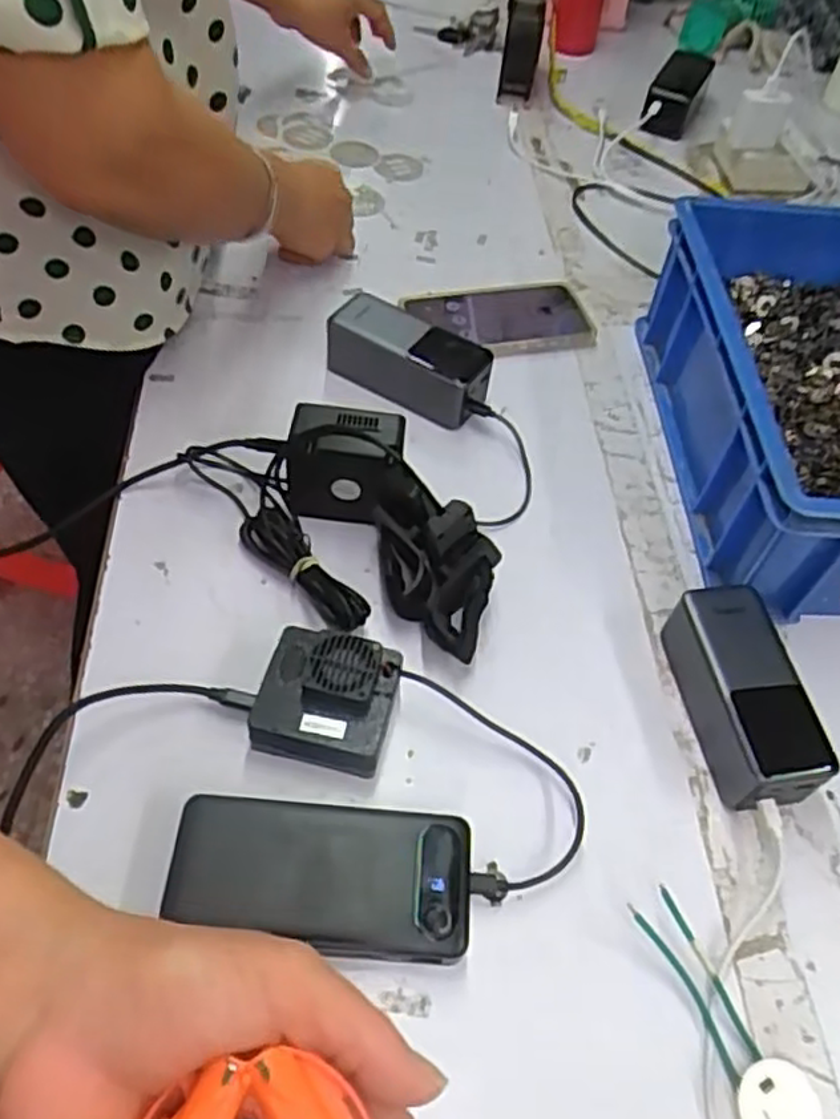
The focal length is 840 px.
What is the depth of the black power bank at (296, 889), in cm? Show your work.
Opposite edges: (168, 867), (469, 895)
True span parallel to the image plane ≈ 16.1 cm
Span in pixels = √((469 - 168)² + (895 - 867)²) = 302 px
Distance from the camera = focal length × true span / span in pixels = 840 × 16.1 / 302 = 44.8 cm
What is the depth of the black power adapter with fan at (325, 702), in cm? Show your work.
Opposite edges: (260, 684), (391, 718)
True span parallel to the image plane ≈ 8.1 cm
Span in pixels = √((391 - 260)² + (718 - 684)²) = 135 px
Distance from the camera = focal length × true span / span in pixels = 840 × 8.1 / 135 = 50.4 cm
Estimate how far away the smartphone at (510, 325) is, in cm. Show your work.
Opposite edges: (406, 311), (576, 296)
True span parallel to the image plane ≈ 15.5 cm
Span in pixels = √((576 - 406)² + (311 - 296)²) = 171 px
Distance from the camera = focal length × true span / span in pixels = 840 × 15.5 / 171 = 76.1 cm
